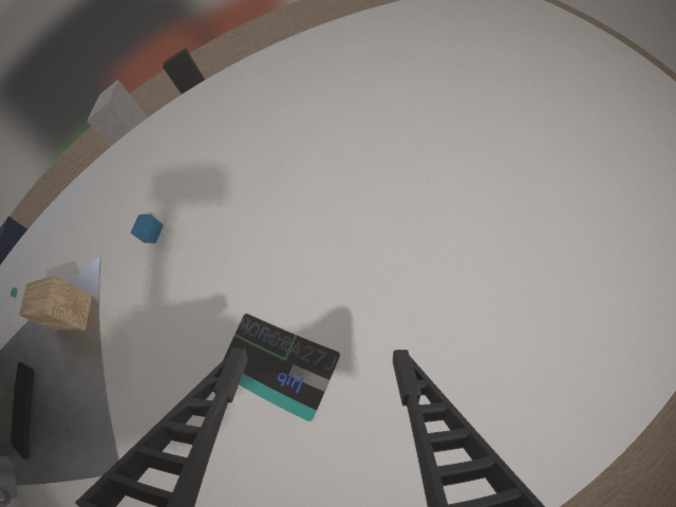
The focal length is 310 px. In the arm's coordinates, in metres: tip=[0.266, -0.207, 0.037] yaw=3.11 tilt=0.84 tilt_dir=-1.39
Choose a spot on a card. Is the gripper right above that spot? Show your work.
Card: pixel (284, 367)
Where the gripper would land, going straight down: (344, 368)
Offset right in the image: about -0.043 m
Offset up in the image: about 0.001 m
Image right, in the arm's axes = (cos(yaw), sin(yaw)) = (cos(3.11), sin(3.11)) = (-1.000, 0.032)
Image up, in the arm's axes = (-sin(yaw), cos(yaw)) = (-0.032, -1.000)
Move = offset right * image right + offset up * image up = -0.043 * (-1.000, 0.032) + 0.001 * (-0.032, -1.000) = (0.043, -0.002) m
New position = tip + move = (0.266, -0.207) + (0.043, -0.002) = (0.309, -0.209) m
Distance to move = sqrt(0.043^2 + (-0.002)^2) = 0.043 m
Lined up (within 0.02 m)? 0.043 >= 0.02, so no
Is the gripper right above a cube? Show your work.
Cube: pixel (147, 228)
Where the gripper would land, going straight down: (344, 368)
Offset right in the image: about -0.211 m
Offset up in the image: about 0.133 m
Image right, in the arm's axes = (cos(yaw), sin(yaw)) = (cos(3.11), sin(3.11)) = (-1.000, 0.032)
Image up, in the arm's axes = (-sin(yaw), cos(yaw)) = (-0.032, -1.000)
Move = offset right * image right + offset up * image up = -0.211 * (-1.000, 0.032) + 0.133 * (-0.032, -1.000) = (0.207, -0.140) m
New position = tip + move = (0.266, -0.207) + (0.207, -0.140) = (0.473, -0.347) m
Distance to move = sqrt(0.207^2 + (-0.140)^2) = 0.250 m
Lined up (within 0.02 m)? 0.250 >= 0.02, so no
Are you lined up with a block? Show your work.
Block: pixel (56, 304)
Where the gripper would land, going straight down: (344, 368)
Offset right in the image: about -0.316 m
Offset up in the image: about 0.036 m
Image right, in the arm's axes = (cos(yaw), sin(yaw)) = (cos(3.11), sin(3.11)) = (-1.000, 0.032)
Image up, in the arm's axes = (-sin(yaw), cos(yaw)) = (-0.032, -1.000)
Move = offset right * image right + offset up * image up = -0.316 * (-1.000, 0.032) + 0.036 * (-0.032, -1.000) = (0.315, -0.046) m
New position = tip + move = (0.266, -0.207) + (0.315, -0.046) = (0.581, -0.253) m
Distance to move = sqrt(0.315^2 + (-0.046)^2) = 0.318 m
Lined up (within 0.02 m)? 0.318 >= 0.02, so no
